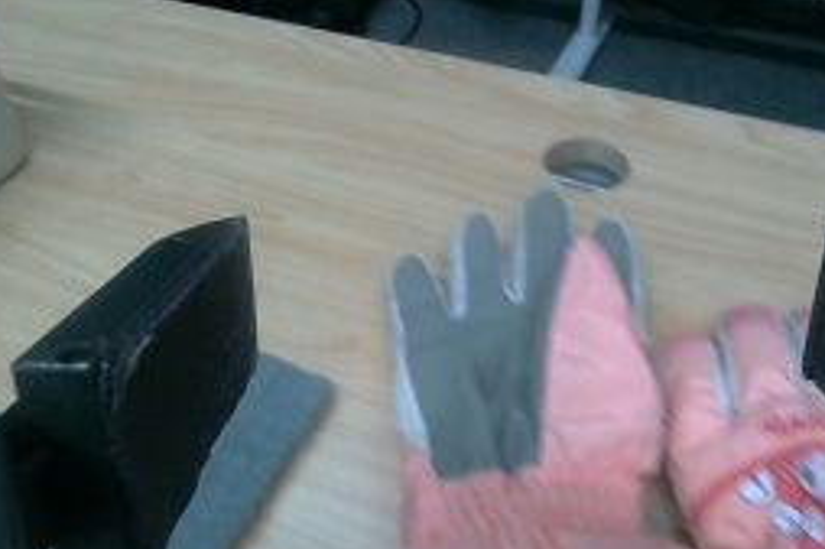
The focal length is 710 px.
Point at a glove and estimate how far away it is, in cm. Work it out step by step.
Pixel: (531, 397)
Edges: (401, 404), (660, 404)
Apparent span = 660 - 401 = 259 px
Real span: about 9.2 cm
Depth = focal length * real span / apparent span = 710 * 9.2 / 259 = 25.2 cm
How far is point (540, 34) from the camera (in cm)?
174.6
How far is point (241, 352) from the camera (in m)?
0.091
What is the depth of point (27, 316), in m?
0.321
